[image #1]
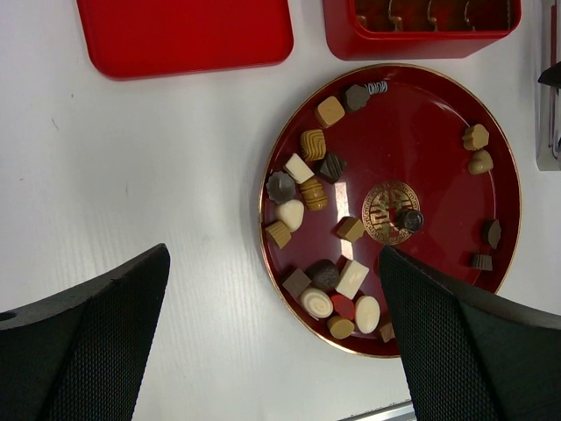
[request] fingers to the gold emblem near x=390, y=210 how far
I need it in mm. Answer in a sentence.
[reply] Measured from the fingertips, the gold emblem near x=390, y=210 is 254 millimeters away.
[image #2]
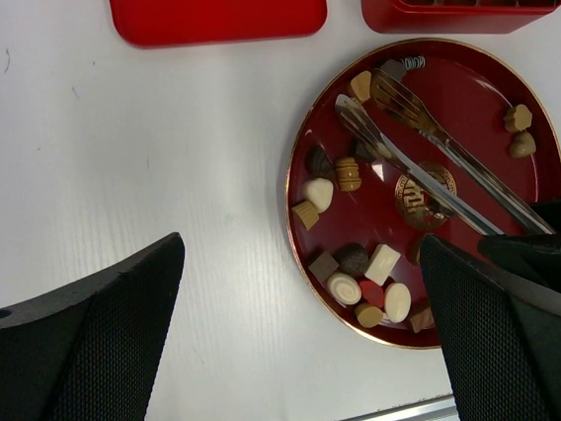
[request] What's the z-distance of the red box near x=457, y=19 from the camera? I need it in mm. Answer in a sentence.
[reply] From the lens, the red box near x=457, y=19 is about 357 millimeters away.
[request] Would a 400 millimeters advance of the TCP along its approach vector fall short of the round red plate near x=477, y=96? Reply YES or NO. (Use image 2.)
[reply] NO
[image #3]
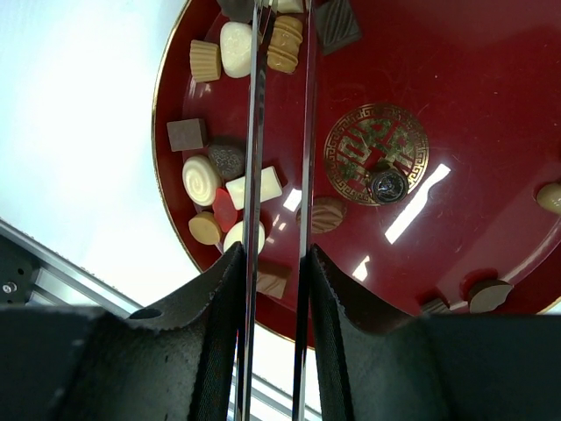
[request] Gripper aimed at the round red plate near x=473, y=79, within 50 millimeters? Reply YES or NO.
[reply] NO
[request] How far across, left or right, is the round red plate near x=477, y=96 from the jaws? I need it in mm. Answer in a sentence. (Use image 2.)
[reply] The lateral offset of the round red plate near x=477, y=96 from the gripper fingertips is 181 millimeters right.
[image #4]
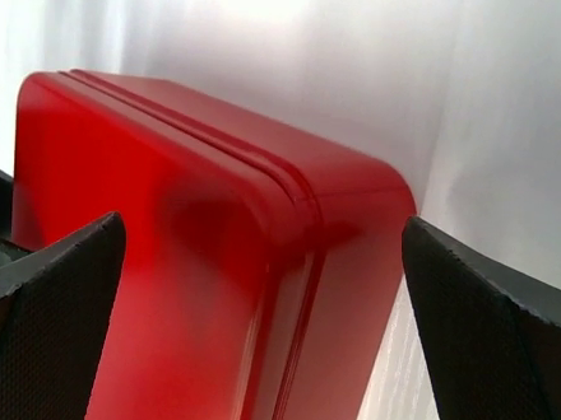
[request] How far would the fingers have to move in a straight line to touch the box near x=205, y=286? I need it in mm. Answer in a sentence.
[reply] The distance from the fingertips to the box near x=205, y=286 is 23 millimeters.
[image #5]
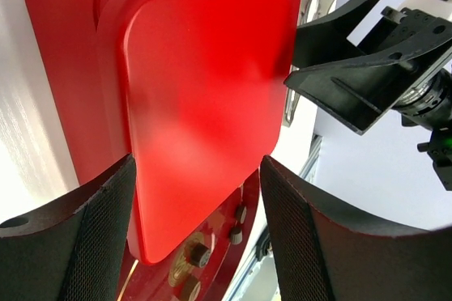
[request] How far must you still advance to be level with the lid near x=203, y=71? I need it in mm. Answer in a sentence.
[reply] The approach-axis offset between the TCP and the lid near x=203, y=71 is 50 millimeters.
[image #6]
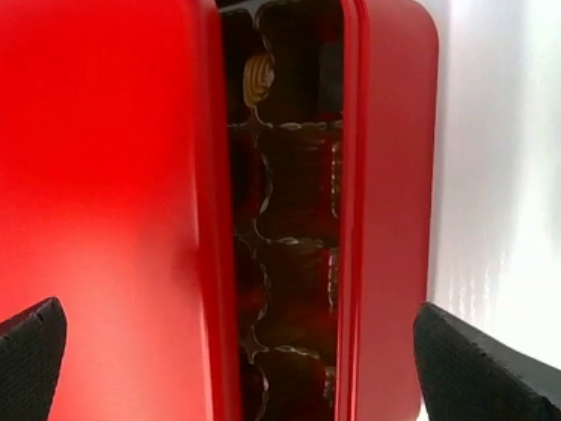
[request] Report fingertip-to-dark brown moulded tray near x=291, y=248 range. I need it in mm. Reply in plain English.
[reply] Distance from the fingertips to the dark brown moulded tray near x=291, y=248: 79 millimeters.
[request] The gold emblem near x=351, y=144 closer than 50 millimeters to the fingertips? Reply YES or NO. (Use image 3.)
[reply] NO
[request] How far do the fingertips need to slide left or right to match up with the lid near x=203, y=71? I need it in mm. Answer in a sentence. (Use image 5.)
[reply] The arm's lateral step to align the jaws with the lid near x=203, y=71 is 4 millimeters right.
